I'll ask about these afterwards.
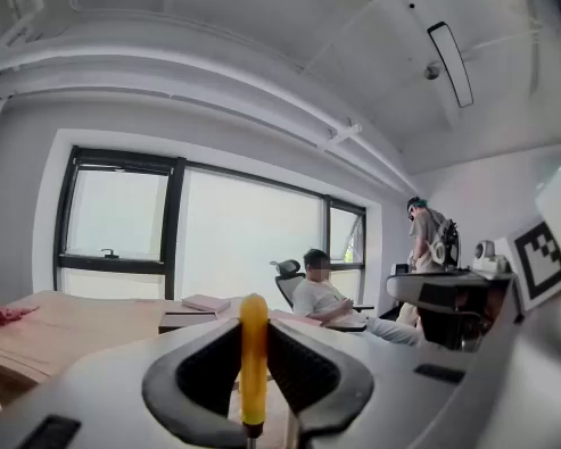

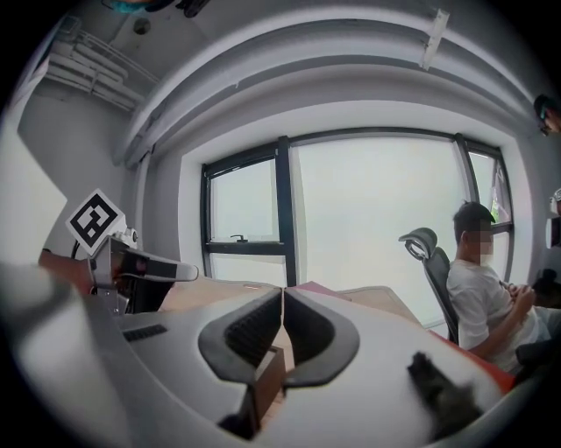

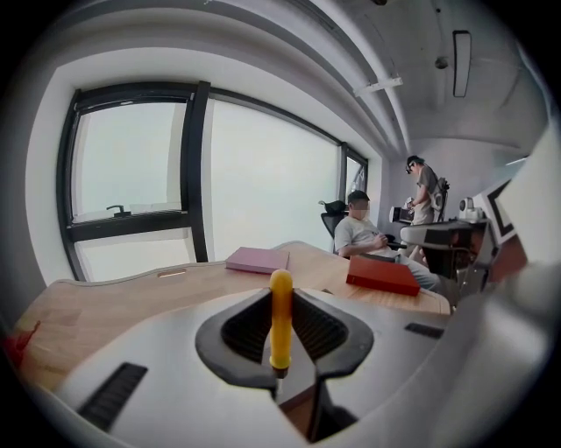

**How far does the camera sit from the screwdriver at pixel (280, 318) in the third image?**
9.7cm

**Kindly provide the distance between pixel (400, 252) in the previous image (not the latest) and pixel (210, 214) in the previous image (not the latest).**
175.2cm

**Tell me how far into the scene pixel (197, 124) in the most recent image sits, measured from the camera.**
60.0cm

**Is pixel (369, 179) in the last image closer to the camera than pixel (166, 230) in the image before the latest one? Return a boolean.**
False

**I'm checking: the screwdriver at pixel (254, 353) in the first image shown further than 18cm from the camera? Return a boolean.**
False

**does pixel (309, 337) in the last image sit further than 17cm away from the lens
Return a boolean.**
False

